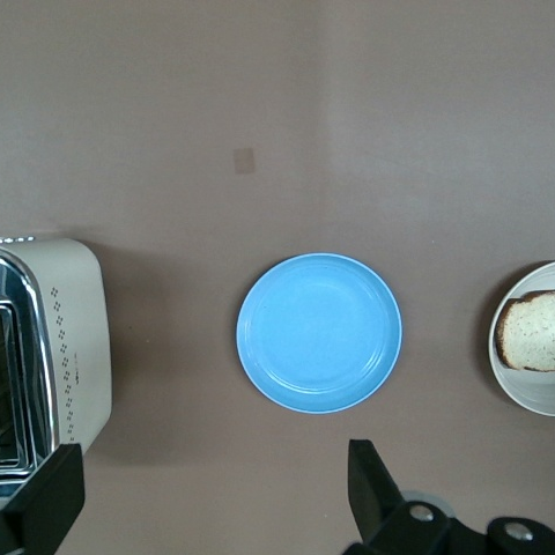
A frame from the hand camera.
Q1. Which side should I shove the toaster from, left or right, so it slides out of the frame across the closer side edge?
A. right
B. left
A1. A

Q2. If the toaster were pushed a little toward the right edge of the frame, would it get farther from the centre?
A. no
B. yes
A2. A

